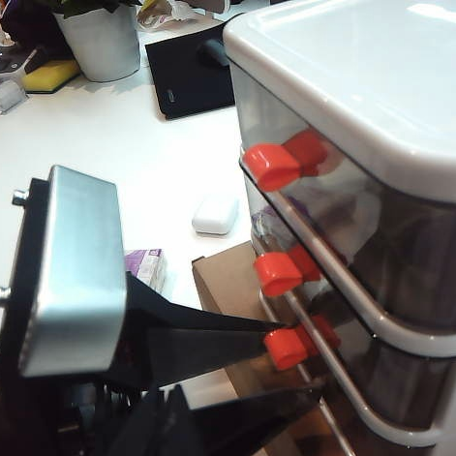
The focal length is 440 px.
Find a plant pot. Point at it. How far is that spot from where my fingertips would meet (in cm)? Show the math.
Where the fingertips would meet: pixel (167, 402), depth ≈ 9.6 cm
Plant pot: pixel (101, 38), depth ≈ 81.9 cm
Ahead = object depth - fingertip depth = 81.9 - 9.6 = 72.3 cm
Right of the fingertips ≈ -19.0 cm
Down from the fingertips ≈ -39.4 cm
Total distance = √(ahead² + right² + down²) = √(72.3² + (-19.0)² + (-39.4)²) = 84.5 cm
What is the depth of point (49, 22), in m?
0.915
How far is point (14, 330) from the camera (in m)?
0.110
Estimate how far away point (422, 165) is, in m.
0.095
